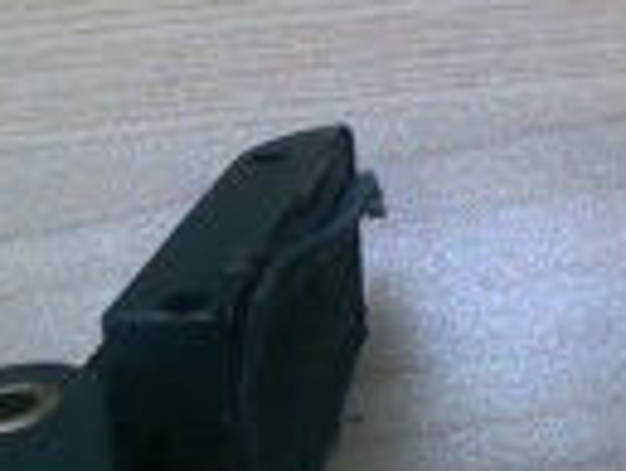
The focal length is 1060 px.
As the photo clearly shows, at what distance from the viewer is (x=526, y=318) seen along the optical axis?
0.357 ft

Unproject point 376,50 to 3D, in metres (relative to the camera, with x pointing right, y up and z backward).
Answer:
(0.008, 0.022, -0.126)

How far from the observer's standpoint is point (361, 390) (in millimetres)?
109

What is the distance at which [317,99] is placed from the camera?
0.12 m

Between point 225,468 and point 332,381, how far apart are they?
0.056 feet

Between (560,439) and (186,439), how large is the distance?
46 mm

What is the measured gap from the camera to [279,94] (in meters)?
0.13

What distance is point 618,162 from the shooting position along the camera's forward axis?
0.12 metres

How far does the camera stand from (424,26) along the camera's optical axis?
12.7 cm

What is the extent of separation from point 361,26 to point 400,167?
0.067ft

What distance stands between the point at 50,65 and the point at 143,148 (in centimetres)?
1.7

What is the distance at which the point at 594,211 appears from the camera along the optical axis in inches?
4.42

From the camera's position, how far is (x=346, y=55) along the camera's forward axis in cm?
12.6

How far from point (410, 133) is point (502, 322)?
0.03 m

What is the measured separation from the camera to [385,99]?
0.12 meters

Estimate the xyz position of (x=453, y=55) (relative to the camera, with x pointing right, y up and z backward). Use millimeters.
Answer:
(17, 21, -124)

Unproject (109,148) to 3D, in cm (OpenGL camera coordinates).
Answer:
(-2.2, 1.0, -12.6)

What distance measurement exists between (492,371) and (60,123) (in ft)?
0.19
